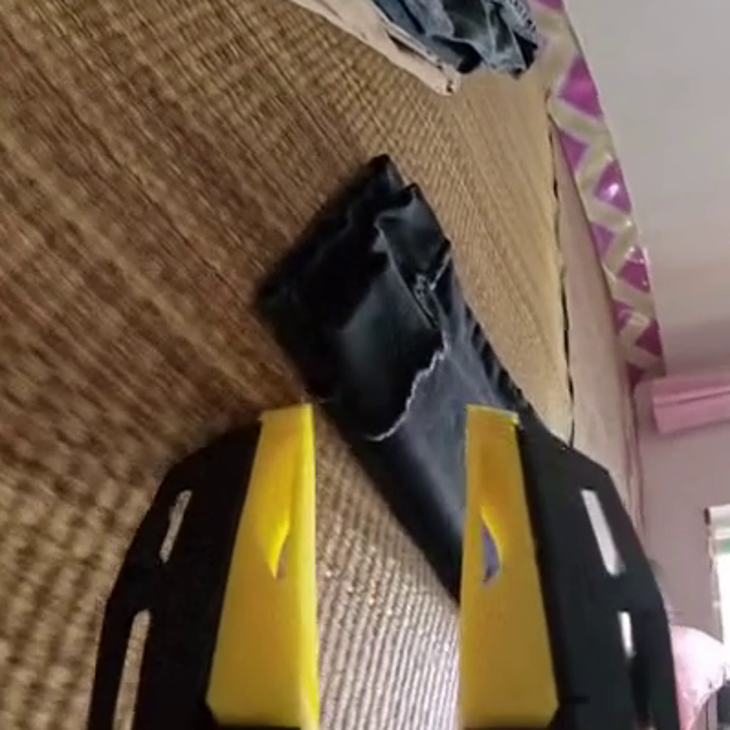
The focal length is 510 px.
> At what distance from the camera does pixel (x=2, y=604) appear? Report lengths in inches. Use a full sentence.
Relative to the camera, pixel (x=2, y=604) sits at a depth of 3.6 inches.
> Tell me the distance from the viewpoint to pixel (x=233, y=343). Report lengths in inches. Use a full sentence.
Along the camera's viewing axis, pixel (x=233, y=343) is 7.0 inches out.
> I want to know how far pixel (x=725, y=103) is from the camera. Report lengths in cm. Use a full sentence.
The camera sees pixel (x=725, y=103) at a depth of 144.8 centimeters.
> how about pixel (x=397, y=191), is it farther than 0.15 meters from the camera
yes
